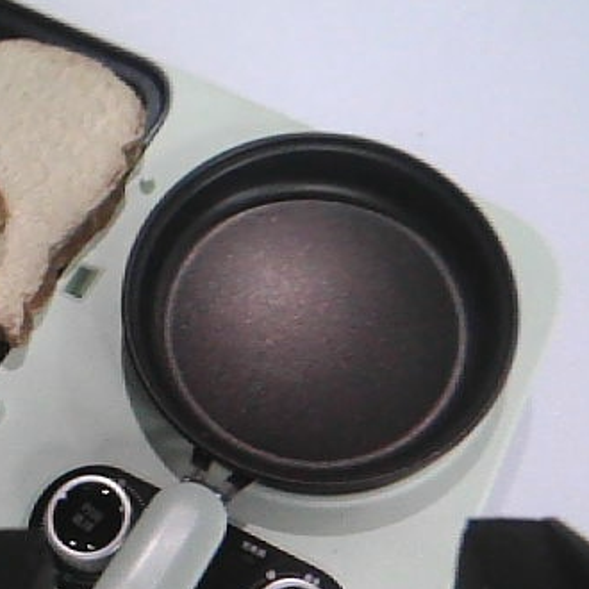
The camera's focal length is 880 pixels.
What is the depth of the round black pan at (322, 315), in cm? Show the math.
Real span ≈ 15.9 cm
Edges: (187, 177), (454, 445)
Apparent span = √((454 − 187)² + (445 − 177)²) = 378 px
Depth = focal length × real span / apparent span = 880 × 15.9 / 378 = 37.0 cm
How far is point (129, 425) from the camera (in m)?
0.357
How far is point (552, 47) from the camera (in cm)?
52.3
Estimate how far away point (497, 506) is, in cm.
41.0
